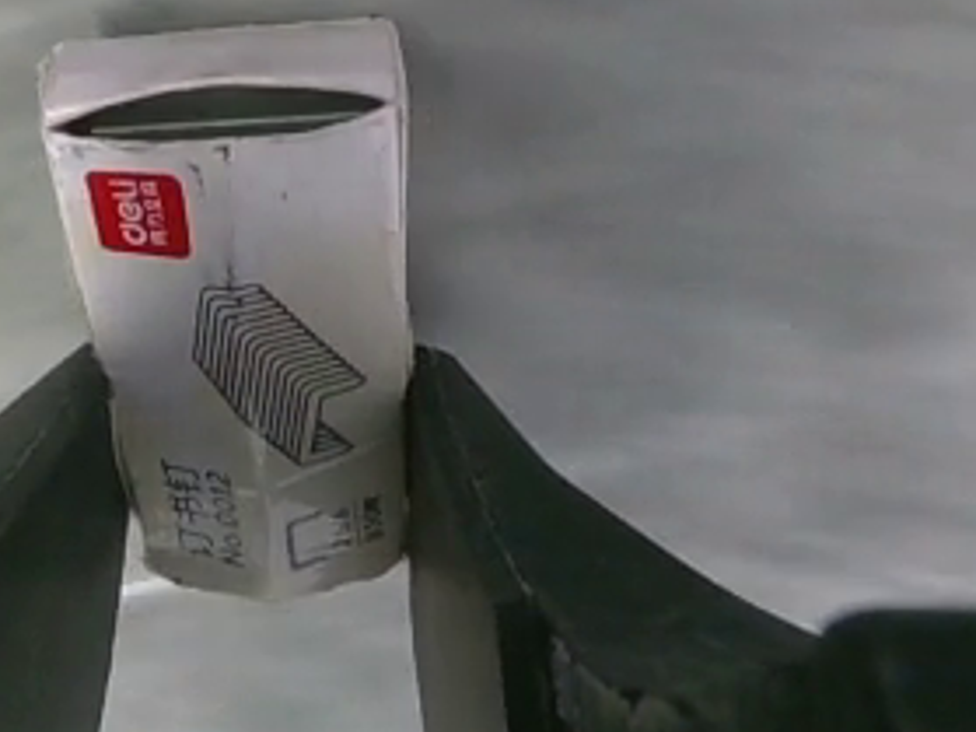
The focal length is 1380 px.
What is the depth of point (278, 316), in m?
0.12
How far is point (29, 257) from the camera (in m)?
0.15
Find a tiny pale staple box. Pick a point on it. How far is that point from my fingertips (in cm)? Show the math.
Where the fingertips would meet: at (263, 380), depth ≈ 14.9 cm
Tiny pale staple box: at (229, 162), depth ≈ 11.2 cm
Ahead = object depth - fingertip depth = 11.2 - 14.9 = -3.7 cm
Right of the fingertips ≈ -0.1 cm
Down from the fingertips ≈ -2.2 cm
Distance = sqrt(ahead^2 + right^2 + down^2) = sqrt((-3.7)^2 + (-0.1)^2 + (-2.2)^2) = 4.3 cm
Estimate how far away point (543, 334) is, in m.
0.15
